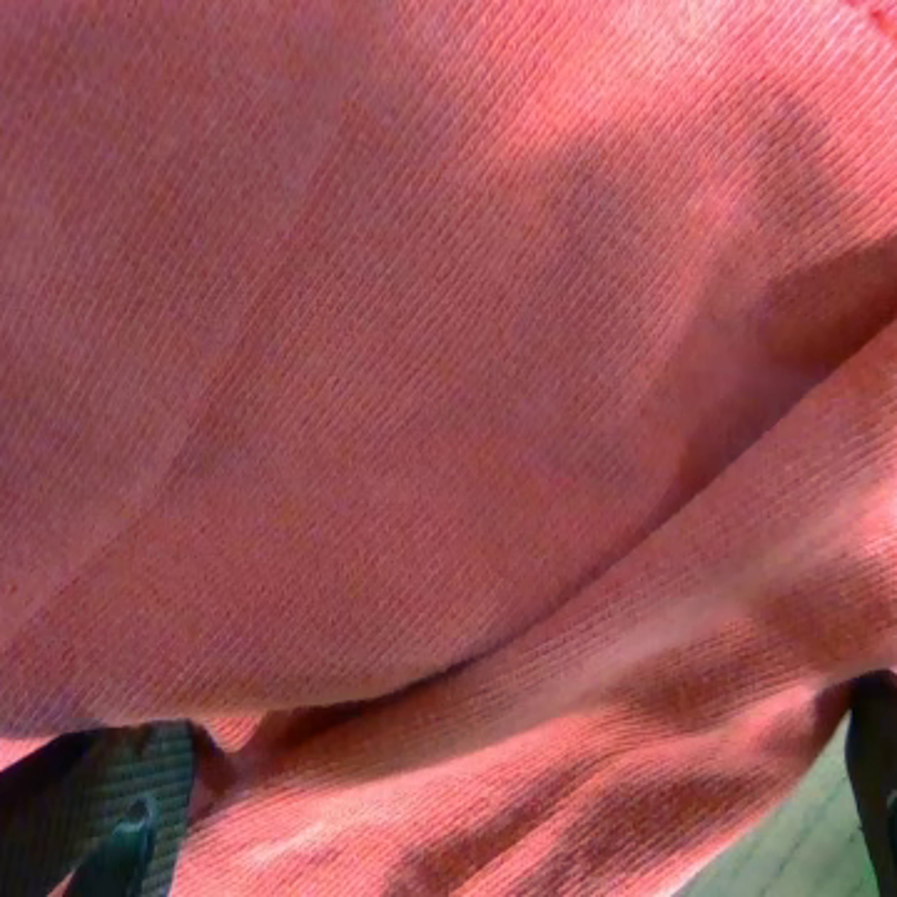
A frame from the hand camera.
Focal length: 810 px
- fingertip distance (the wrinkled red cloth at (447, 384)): 44 millimetres.
